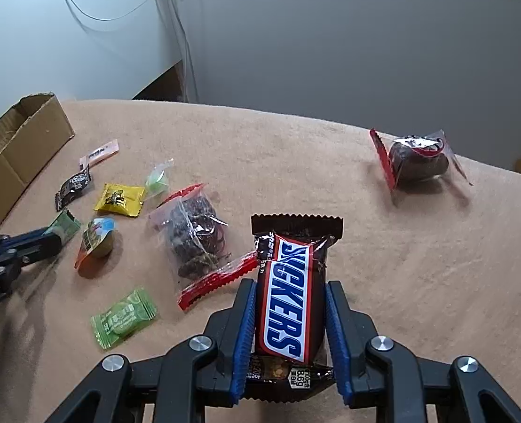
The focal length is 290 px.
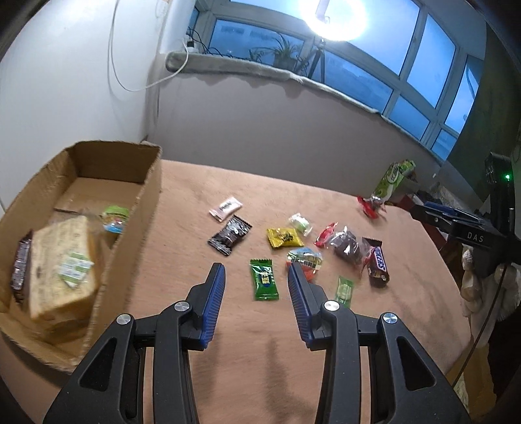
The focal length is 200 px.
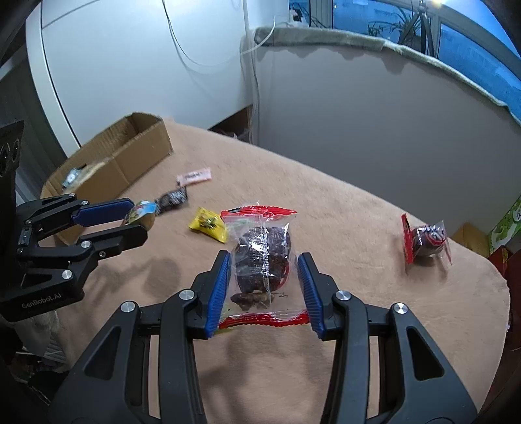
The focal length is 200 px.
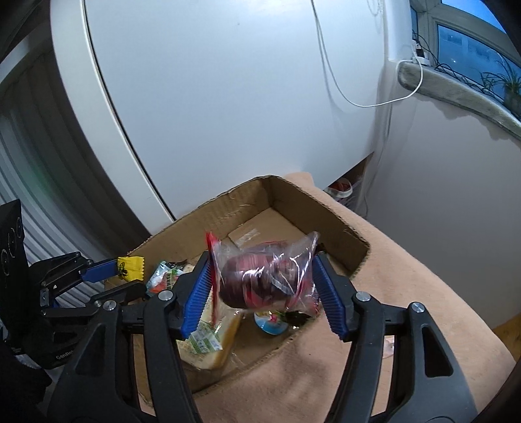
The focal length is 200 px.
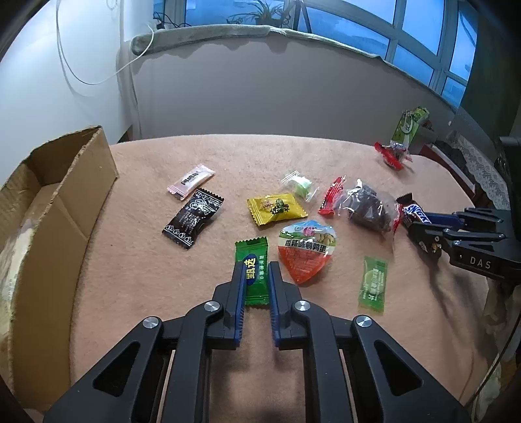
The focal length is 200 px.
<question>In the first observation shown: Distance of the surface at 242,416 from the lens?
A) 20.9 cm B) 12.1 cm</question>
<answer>B</answer>
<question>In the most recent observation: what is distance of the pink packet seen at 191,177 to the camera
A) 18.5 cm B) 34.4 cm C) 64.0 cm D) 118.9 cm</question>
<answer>A</answer>
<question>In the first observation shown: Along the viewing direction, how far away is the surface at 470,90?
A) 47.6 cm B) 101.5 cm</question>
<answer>A</answer>
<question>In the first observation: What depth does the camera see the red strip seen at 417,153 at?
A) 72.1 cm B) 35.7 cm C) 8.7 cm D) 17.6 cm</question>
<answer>D</answer>
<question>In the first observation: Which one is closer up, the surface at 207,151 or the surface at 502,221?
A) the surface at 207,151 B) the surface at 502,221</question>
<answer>B</answer>
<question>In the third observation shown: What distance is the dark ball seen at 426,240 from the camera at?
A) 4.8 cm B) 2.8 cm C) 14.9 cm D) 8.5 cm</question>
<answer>C</answer>
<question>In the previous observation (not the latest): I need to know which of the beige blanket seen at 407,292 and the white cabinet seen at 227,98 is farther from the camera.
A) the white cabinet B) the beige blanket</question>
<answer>A</answer>
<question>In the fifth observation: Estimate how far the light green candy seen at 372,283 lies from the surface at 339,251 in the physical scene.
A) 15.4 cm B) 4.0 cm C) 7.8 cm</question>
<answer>B</answer>
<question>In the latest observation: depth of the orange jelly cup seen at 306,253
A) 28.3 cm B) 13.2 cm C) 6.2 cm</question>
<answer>B</answer>
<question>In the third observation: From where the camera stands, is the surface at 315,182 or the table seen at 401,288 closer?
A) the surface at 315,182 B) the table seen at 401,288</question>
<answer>B</answer>
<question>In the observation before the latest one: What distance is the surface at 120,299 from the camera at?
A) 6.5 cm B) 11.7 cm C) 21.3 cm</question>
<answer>B</answer>
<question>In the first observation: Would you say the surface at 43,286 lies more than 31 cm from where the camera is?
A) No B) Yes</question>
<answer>A</answer>
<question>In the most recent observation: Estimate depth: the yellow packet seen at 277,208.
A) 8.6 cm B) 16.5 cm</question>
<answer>B</answer>
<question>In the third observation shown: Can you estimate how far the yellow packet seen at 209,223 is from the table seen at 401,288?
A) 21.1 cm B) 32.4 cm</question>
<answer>A</answer>
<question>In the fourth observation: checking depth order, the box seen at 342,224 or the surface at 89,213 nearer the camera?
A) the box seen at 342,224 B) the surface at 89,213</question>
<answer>A</answer>
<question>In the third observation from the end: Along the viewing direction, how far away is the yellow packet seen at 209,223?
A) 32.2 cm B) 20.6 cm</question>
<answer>B</answer>
